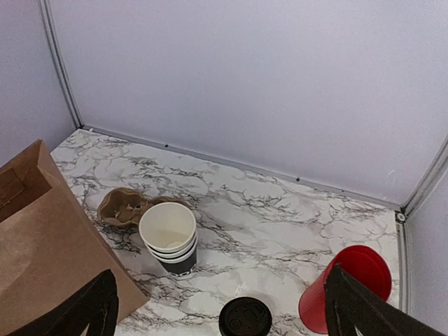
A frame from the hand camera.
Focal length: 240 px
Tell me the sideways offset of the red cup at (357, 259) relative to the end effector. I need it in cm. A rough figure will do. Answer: right 22
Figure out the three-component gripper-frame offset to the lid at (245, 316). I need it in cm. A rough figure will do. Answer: right 4; down 28; forward 14
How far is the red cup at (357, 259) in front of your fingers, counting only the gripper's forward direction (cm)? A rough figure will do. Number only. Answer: 16
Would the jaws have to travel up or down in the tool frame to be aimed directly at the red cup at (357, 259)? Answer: down
